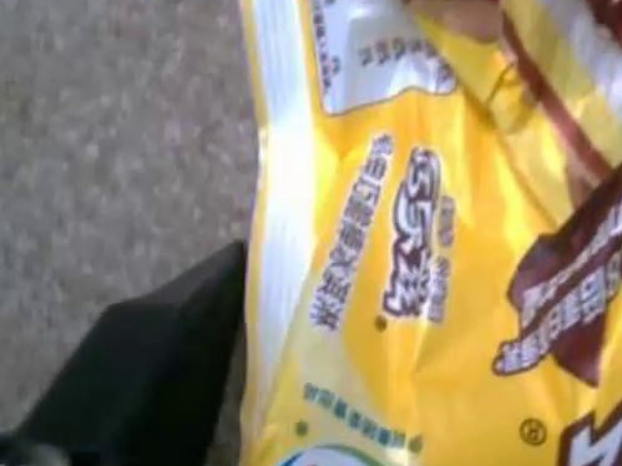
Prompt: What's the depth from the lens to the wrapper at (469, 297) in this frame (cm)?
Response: About 10.3 centimeters.

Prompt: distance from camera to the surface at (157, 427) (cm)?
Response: About 9.0 centimeters.

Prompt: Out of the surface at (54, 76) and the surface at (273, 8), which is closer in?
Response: The surface at (273, 8).

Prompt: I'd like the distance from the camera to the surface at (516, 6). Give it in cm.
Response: About 9.7 centimeters.

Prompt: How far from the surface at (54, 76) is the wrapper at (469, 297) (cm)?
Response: About 10.5 centimeters.

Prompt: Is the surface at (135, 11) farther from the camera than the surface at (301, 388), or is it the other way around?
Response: The surface at (135, 11).

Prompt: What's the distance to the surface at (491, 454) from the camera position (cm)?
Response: About 9.1 centimeters.

